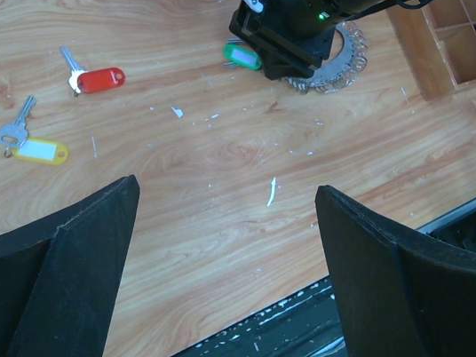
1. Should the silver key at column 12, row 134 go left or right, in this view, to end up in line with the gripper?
right
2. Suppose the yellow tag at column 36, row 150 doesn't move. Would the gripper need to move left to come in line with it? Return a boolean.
true
